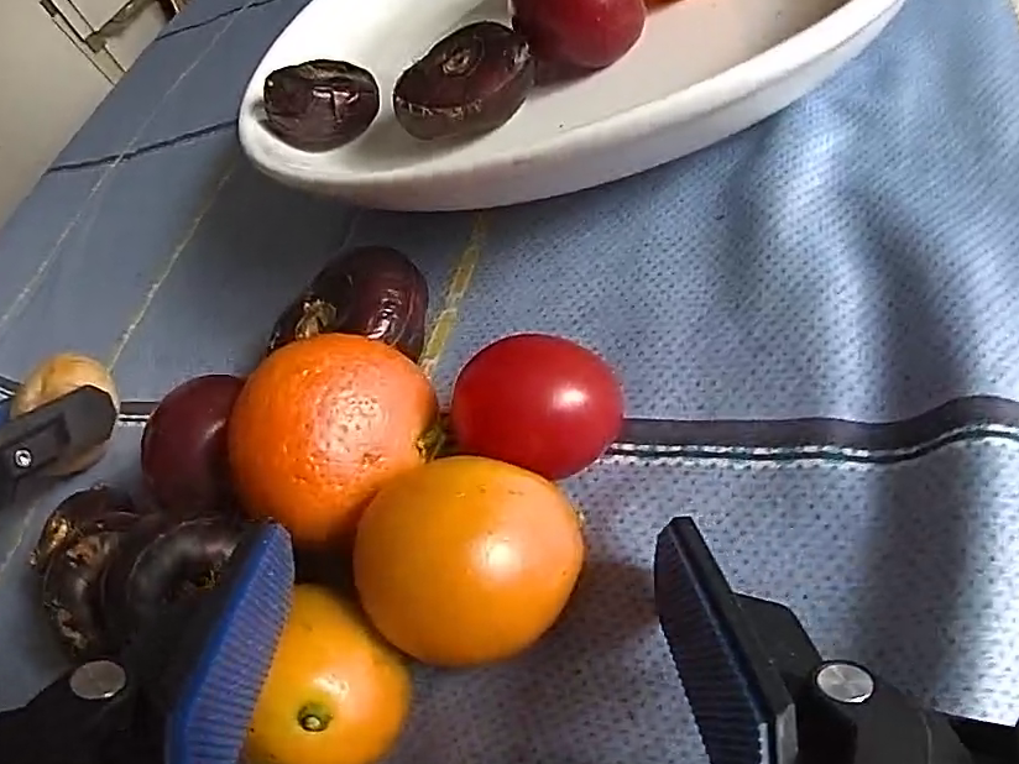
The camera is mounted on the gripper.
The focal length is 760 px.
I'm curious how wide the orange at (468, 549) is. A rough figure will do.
38 mm.
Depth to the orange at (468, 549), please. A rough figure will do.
116 mm.
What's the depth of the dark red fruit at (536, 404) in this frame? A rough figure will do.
138 mm.
